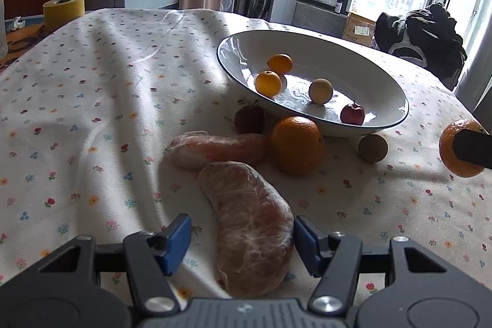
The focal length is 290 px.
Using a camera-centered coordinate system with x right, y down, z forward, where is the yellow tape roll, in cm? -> -30.3, -23.8, 36.4
